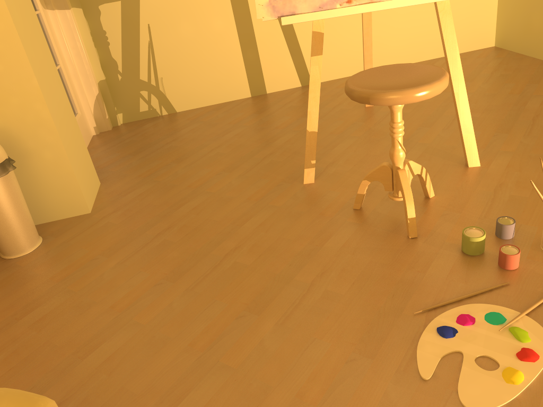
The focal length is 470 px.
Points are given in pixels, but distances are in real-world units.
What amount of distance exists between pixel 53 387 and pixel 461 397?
1.12m

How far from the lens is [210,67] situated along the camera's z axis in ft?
11.3

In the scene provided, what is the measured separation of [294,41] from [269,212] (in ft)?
6.24

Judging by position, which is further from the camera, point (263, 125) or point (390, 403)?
point (263, 125)

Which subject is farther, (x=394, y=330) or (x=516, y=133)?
(x=516, y=133)

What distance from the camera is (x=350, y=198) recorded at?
204 centimetres

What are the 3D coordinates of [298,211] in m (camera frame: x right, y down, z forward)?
(0.12, 0.04, 2.01)

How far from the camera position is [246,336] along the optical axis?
142 centimetres

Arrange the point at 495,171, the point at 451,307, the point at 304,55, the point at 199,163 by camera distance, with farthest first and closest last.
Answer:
the point at 304,55 > the point at 199,163 > the point at 495,171 > the point at 451,307

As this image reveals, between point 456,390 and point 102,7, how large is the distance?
311cm

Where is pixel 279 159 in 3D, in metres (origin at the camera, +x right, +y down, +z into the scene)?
(0.04, -0.23, 2.51)

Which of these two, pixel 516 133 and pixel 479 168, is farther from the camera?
pixel 516 133

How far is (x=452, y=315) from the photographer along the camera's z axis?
4.46ft

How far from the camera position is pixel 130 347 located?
1.46 m

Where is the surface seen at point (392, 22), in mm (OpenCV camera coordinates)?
(911, -1361, 3535)

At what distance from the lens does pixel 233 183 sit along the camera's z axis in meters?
2.35

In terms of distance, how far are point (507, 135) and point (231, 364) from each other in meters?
1.81

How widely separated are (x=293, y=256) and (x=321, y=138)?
1.12 meters

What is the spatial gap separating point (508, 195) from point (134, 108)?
2.64 meters

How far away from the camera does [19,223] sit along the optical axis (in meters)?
2.01

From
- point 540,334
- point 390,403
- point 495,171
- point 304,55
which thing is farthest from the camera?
point 304,55

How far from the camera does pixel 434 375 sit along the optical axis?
1199 mm

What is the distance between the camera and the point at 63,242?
82.8 inches
